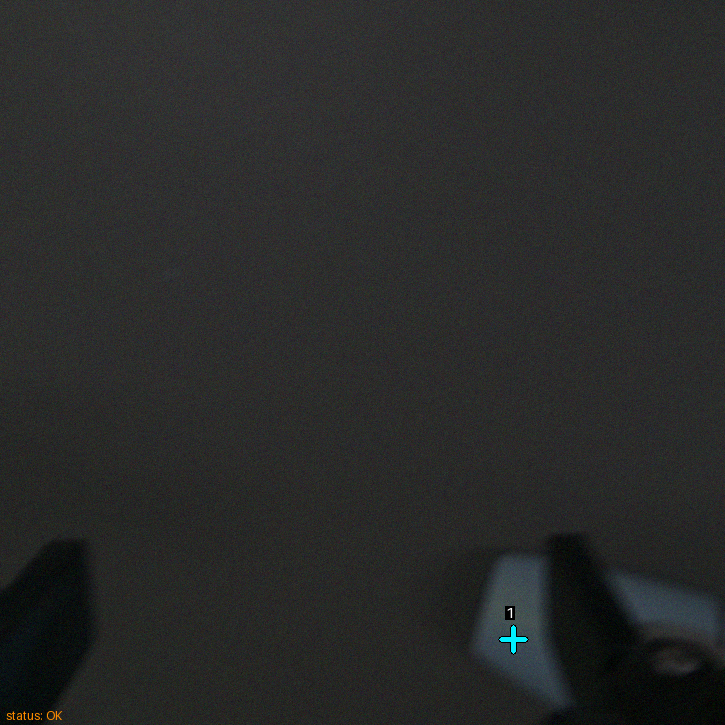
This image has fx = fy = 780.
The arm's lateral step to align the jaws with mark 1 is 8 centimetres to the right.
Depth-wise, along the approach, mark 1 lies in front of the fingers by 20 centimetres.
